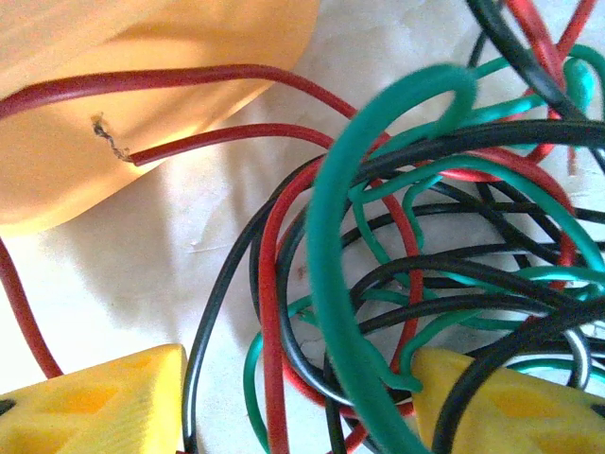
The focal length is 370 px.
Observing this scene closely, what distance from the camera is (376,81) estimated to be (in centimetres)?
12.7

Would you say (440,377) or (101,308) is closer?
(440,377)

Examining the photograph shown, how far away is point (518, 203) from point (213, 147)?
0.10 meters

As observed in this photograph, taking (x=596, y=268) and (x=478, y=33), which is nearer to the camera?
(x=596, y=268)

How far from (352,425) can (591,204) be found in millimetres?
100

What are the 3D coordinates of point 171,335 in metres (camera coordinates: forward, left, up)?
(0.104, 0.035, -0.029)

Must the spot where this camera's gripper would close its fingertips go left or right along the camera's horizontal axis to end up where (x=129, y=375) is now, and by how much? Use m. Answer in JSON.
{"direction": "left", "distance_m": 0.034}

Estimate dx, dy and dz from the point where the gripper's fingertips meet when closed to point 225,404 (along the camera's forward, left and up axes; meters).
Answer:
(0.005, 0.020, -0.012)

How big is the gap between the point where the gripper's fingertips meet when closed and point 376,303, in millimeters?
29

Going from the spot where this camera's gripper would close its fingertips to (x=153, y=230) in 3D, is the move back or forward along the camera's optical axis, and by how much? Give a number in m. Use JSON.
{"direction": "forward", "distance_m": 0.018}

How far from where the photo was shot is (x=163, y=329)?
0.342 feet

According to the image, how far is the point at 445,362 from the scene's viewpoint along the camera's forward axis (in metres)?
0.08

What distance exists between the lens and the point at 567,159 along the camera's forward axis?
0.393 ft

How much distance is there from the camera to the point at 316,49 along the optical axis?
13.0 cm

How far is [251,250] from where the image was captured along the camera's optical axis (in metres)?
0.10

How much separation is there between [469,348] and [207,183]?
3.66 inches

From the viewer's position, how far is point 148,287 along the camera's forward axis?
0.11m

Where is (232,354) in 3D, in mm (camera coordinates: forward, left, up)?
(103, 18, -34)

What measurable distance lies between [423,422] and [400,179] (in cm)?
5.8

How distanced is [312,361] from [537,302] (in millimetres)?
57

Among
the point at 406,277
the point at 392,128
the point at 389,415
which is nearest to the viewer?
the point at 389,415

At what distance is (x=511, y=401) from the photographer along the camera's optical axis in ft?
0.24

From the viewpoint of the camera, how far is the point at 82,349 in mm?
102

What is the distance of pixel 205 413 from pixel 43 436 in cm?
4.5

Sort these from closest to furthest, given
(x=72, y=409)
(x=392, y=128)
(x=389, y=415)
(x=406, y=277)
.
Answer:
1. (x=389, y=415)
2. (x=72, y=409)
3. (x=406, y=277)
4. (x=392, y=128)

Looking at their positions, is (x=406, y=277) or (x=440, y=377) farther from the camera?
(x=406, y=277)

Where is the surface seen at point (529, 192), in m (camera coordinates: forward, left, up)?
(0.090, -0.057, 0.009)
